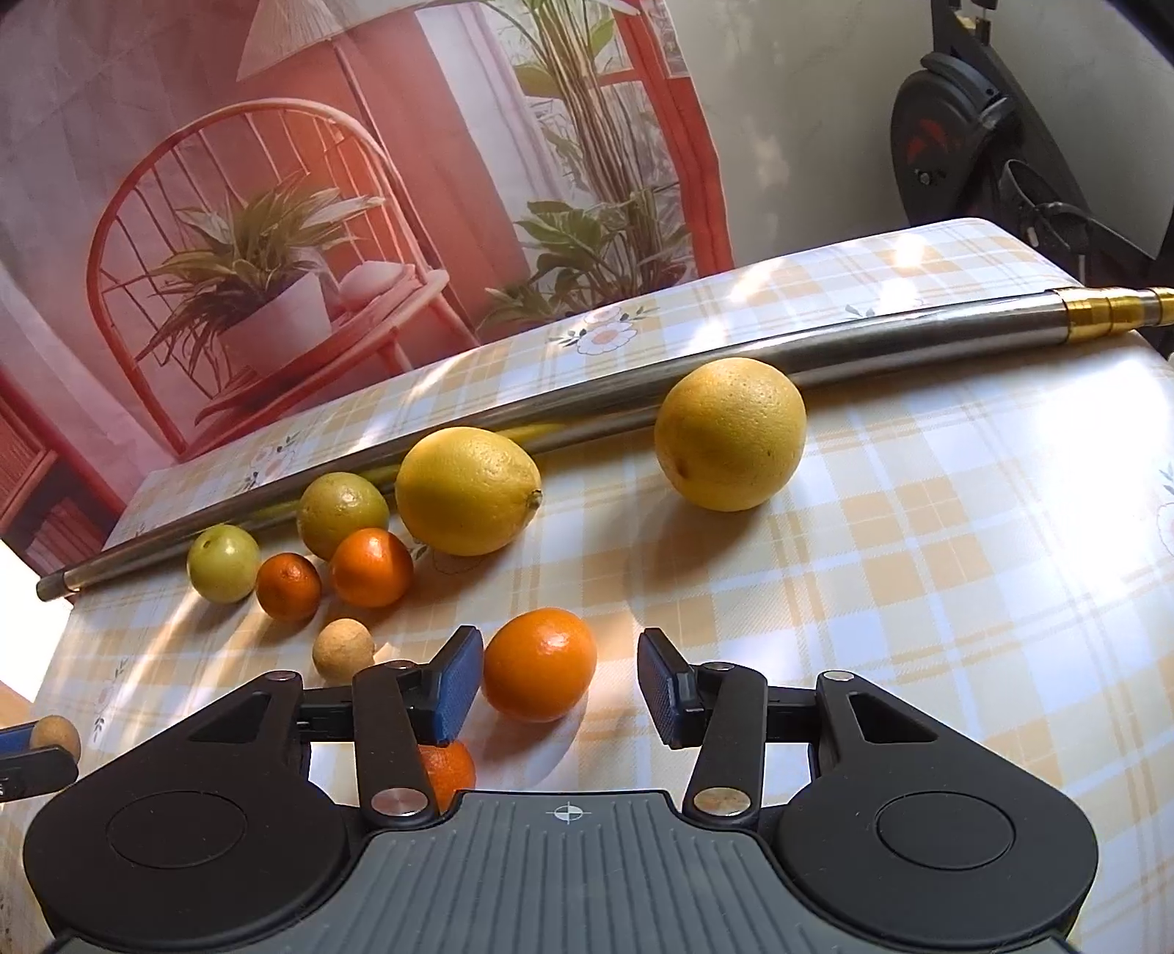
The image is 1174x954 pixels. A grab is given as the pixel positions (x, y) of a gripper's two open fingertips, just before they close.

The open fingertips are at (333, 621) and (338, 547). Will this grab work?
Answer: No

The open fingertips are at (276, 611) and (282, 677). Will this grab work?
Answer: No

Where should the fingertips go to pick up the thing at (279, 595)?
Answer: [[294, 655], [327, 545]]

